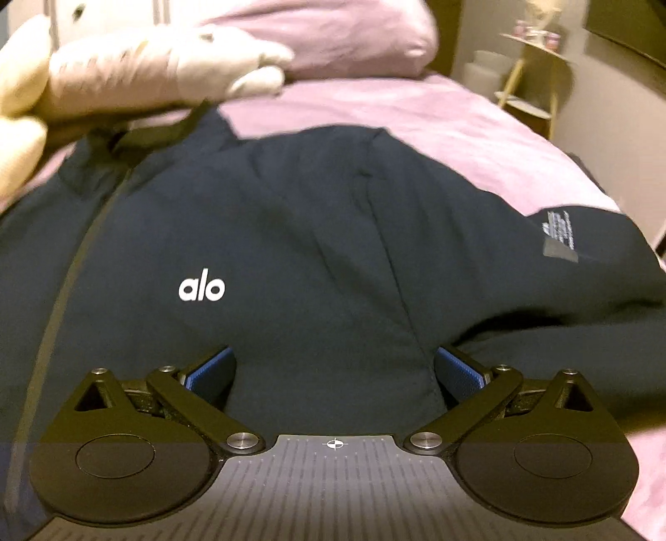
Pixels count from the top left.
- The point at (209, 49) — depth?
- approximately 35.8 cm
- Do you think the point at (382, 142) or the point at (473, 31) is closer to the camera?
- the point at (382, 142)
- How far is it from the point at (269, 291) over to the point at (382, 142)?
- approximately 16.3 cm
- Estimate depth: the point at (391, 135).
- approximately 25.4 cm
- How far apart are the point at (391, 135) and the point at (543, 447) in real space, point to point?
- approximately 26.1 cm
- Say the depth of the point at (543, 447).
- approximately 4.9 cm
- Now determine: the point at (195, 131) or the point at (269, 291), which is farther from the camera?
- the point at (195, 131)
